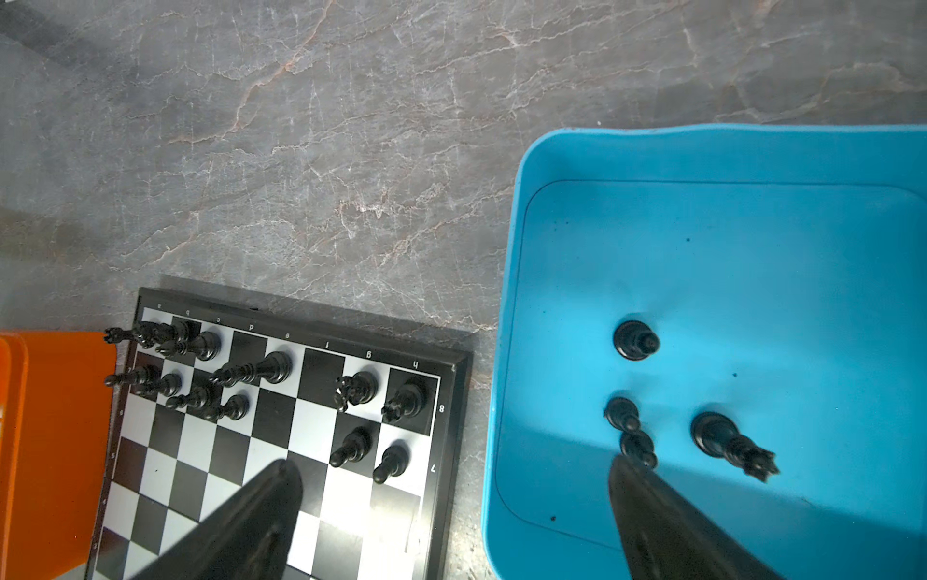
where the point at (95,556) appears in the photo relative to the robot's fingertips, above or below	below
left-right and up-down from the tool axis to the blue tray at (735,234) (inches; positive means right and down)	(5.8, -1.4)
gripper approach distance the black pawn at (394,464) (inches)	2.4
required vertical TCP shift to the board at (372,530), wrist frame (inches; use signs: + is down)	4.6
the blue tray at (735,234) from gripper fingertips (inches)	7.1
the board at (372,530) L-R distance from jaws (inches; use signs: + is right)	-1.8
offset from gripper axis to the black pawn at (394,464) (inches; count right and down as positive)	(-1.2, 3.0)
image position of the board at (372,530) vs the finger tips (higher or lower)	lower
